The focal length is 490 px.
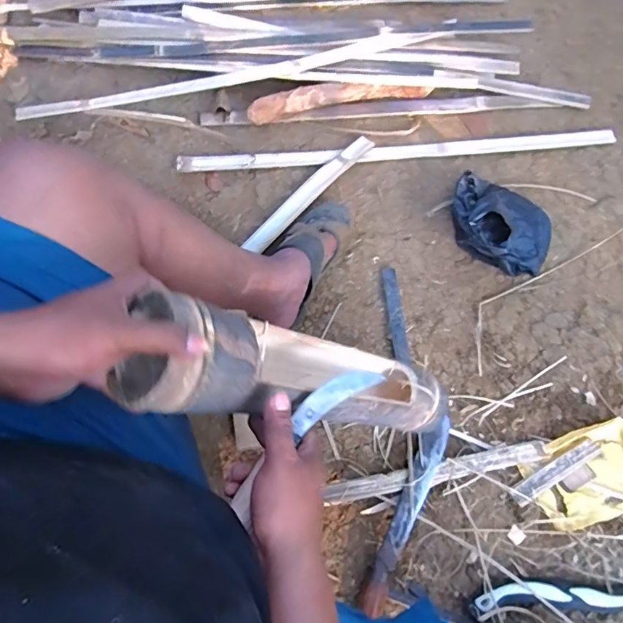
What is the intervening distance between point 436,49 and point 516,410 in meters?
0.752

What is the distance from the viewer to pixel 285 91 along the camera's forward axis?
99.3cm

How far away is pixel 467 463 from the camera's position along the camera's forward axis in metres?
0.752

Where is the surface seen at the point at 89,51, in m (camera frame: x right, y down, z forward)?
(-0.463, -0.543, 1.060)

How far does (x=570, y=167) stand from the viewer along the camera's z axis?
39.39 inches

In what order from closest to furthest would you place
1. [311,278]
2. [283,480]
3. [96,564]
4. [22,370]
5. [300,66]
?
[96,564]
[22,370]
[283,480]
[311,278]
[300,66]

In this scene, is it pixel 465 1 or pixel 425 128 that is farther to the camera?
pixel 465 1

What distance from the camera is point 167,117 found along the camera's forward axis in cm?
101.6

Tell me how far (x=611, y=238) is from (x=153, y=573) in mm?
994

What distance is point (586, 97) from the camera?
3.532 ft

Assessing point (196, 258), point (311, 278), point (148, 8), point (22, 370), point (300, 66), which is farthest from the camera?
point (148, 8)

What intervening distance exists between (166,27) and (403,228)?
66.8 cm

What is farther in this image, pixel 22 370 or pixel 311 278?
pixel 311 278

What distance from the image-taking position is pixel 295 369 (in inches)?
22.66

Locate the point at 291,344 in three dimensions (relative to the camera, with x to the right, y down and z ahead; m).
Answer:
(-0.020, 0.037, 0.529)

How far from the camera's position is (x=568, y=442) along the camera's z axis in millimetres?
769

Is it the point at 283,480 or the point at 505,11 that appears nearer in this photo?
the point at 283,480

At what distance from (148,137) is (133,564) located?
36.86 inches

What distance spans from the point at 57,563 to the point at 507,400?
0.741m

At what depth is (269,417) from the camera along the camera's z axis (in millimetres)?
388

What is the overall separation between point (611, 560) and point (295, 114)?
951 mm

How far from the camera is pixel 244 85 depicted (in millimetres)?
1010

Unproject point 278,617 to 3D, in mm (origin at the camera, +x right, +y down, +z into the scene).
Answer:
(-22, 206, 323)
